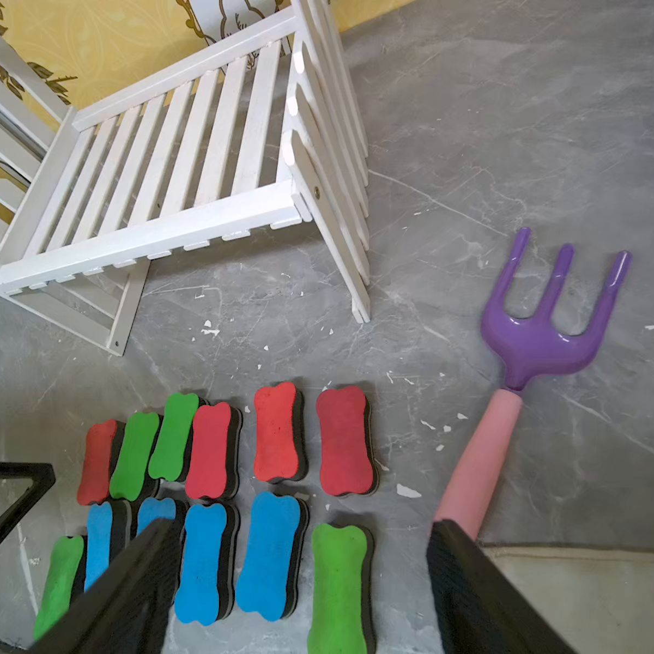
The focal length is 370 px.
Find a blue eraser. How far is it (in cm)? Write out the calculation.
Position in the image: (279, 514)
Endpoints: (246, 552), (298, 561)
Size in pixels = √((298 − 246)² + (561 − 552)²) = 53 px
True size ≈ 3.6 cm
Depth = focal length × true size / size in pixels = 370 × 3.6 / 53 = 25.1 cm
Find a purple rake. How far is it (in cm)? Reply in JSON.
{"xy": [533, 348], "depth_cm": 24.8}
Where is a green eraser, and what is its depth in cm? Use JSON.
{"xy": [181, 407], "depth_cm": 32.6}
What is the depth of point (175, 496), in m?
0.312
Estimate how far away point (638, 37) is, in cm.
33.3
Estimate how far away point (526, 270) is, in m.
0.282
